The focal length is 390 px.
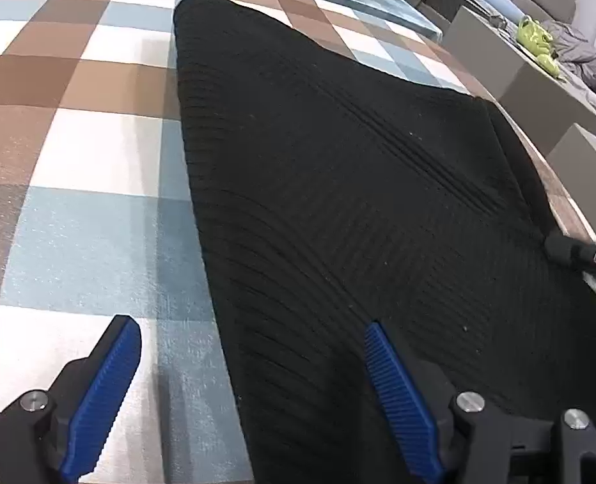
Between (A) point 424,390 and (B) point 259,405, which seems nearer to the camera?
(A) point 424,390

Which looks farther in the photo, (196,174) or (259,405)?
(196,174)

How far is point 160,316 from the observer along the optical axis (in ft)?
0.533

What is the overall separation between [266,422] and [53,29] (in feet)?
1.139

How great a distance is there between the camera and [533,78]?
32.42 inches

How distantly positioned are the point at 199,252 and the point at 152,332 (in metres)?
0.049

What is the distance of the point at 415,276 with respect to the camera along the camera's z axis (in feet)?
0.667

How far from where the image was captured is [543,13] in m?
2.669

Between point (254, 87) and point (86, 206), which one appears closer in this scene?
point (86, 206)

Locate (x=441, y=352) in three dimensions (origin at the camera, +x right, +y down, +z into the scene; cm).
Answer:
(7.1, 5.4, 18.3)

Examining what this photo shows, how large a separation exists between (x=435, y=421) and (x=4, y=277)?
0.171 metres

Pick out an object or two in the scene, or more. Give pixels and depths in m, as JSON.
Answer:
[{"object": "black ribbed knit garment", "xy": [346, 176], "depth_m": 0.224}, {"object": "checked tablecloth", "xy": [7, 176], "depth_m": 0.168}]

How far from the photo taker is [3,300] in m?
0.134

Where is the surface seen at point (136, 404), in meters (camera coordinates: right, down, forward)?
(-0.060, 0.064, 0.136)

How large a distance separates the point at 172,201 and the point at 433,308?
147mm

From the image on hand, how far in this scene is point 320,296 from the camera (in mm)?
168

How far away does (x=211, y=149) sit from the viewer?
0.191 meters

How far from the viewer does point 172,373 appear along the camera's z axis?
0.150m
